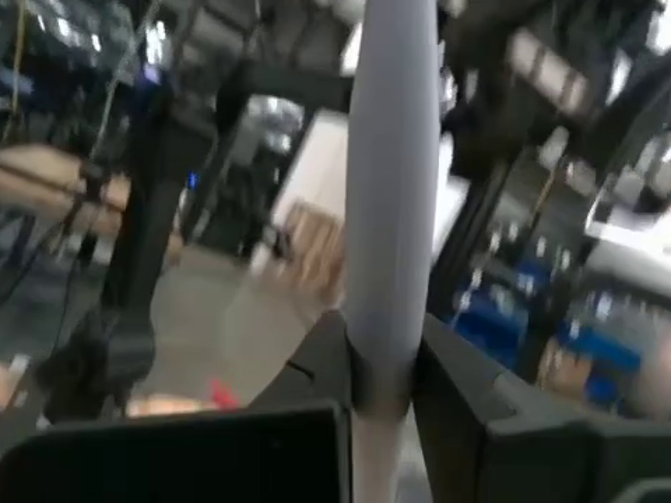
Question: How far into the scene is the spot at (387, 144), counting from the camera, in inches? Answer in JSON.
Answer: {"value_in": 2.9}

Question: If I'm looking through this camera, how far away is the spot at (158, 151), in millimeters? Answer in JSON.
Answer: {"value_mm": 433}

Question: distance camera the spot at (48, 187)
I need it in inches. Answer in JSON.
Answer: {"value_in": 64.3}

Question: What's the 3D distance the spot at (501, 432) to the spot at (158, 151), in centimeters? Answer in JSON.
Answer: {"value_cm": 43.4}

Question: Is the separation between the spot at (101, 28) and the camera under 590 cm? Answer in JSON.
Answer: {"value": true}

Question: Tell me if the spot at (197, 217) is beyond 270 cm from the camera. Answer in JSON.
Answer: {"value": false}

